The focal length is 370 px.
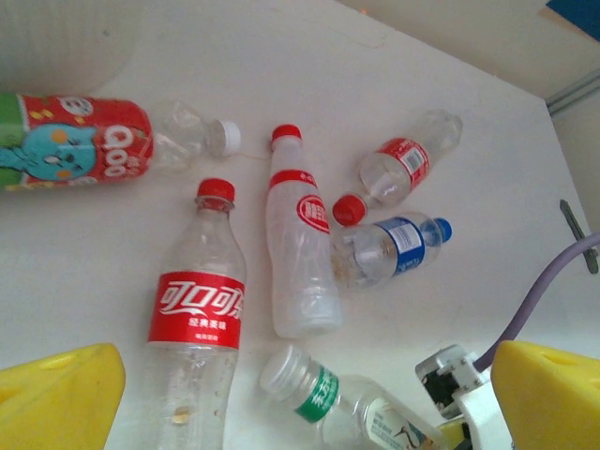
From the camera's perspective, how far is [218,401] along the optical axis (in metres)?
0.23

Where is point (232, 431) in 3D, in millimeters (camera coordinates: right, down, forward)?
(-52, 157, 277)

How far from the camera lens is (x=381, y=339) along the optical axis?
0.37 metres

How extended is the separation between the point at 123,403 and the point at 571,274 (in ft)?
2.18

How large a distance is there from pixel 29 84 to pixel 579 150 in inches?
37.01

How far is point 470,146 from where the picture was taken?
57.4 cm

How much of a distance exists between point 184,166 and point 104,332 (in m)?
0.14

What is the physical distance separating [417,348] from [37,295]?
34.5 cm

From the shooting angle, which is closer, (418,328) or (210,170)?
(210,170)

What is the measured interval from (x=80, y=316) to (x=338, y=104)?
35.7 cm

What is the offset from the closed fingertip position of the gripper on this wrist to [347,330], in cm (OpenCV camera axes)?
(4.4, 6.8, 26.2)

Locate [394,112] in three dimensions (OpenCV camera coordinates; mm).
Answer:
(129, -154, 507)

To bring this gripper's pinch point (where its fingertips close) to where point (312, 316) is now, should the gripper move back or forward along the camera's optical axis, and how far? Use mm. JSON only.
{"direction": "forward", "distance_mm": 189}

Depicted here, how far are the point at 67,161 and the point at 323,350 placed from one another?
0.827ft

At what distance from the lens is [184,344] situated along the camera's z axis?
0.752 ft

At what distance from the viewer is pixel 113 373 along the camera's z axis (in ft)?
0.30

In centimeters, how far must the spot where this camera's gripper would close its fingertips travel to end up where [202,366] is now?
15.7

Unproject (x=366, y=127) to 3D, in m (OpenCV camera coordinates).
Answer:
(0.083, -0.123, 0.468)

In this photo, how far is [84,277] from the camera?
0.26 m

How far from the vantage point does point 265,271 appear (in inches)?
13.18

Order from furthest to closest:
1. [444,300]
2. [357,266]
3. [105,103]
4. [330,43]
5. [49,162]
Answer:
[330,43]
[444,300]
[357,266]
[105,103]
[49,162]

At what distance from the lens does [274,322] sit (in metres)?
0.30

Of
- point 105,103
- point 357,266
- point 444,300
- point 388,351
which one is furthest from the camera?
point 444,300

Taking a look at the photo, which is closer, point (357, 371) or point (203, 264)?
point (203, 264)

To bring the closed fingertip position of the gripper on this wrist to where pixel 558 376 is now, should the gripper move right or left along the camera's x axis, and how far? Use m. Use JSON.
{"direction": "right", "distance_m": 0.049}

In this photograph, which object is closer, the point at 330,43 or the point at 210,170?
the point at 210,170

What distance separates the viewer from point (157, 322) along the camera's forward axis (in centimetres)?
23.8
